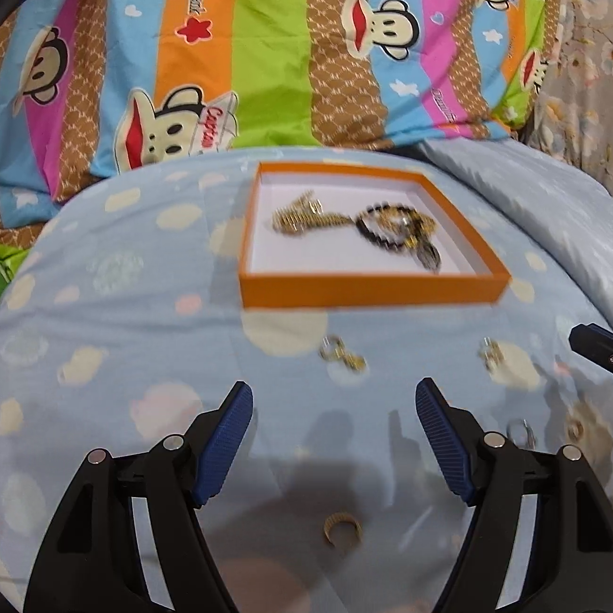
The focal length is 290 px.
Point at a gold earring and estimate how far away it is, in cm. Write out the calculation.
Pixel: (343, 355)
Edge pixels: (321, 343), (366, 365)
Size in the image = sqrt((366 - 321)^2 + (365 - 343)^2) = 50 px
True size: about 3.1 cm
Distance from the camera = focal length * true size / size in the image = 290 * 3.1 / 50 = 18.0 cm
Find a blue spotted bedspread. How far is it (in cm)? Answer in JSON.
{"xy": [144, 330], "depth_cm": 16.5}
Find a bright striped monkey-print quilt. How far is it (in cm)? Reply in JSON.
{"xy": [191, 85], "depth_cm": 33.1}
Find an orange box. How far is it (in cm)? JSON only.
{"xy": [370, 288], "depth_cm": 18.7}
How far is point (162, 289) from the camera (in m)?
0.192
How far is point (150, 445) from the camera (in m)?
0.118
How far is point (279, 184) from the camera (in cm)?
32.1
